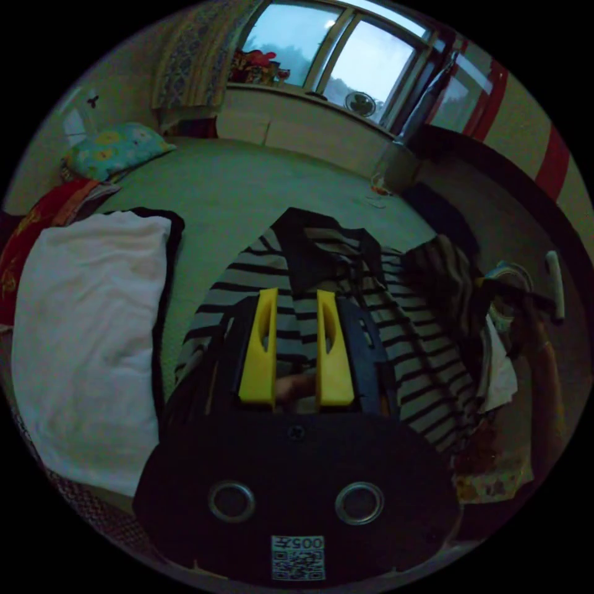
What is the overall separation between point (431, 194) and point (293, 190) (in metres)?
1.561

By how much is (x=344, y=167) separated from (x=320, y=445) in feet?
6.387

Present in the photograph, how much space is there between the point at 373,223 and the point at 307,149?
1.246 meters

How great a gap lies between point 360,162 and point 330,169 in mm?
586

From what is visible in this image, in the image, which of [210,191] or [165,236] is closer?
[165,236]

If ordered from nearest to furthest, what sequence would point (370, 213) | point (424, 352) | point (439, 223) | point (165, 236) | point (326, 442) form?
point (326, 442), point (165, 236), point (424, 352), point (370, 213), point (439, 223)

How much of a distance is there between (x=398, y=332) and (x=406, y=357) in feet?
0.198

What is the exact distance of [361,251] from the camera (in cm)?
49.3

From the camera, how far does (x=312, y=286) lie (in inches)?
14.04

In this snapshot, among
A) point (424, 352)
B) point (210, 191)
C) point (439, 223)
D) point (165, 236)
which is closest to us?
point (165, 236)

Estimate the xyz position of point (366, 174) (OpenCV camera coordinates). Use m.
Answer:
(0.705, -1.361, 1.474)

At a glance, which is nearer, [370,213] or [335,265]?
[335,265]

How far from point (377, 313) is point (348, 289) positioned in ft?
0.296

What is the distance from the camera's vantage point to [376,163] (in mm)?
1366

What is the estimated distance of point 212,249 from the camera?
0.352 metres

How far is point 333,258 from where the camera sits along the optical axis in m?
0.397

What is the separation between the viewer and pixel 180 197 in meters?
0.438

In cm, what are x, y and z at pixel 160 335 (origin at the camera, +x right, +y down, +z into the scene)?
(-22.6, 5.1, 22.6)

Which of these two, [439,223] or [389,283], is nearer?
[389,283]

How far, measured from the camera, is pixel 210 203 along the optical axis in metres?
0.448

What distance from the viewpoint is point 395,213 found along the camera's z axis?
37.59 inches

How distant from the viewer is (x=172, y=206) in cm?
40.7

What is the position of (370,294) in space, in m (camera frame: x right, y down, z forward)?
(0.179, -0.022, 0.420)
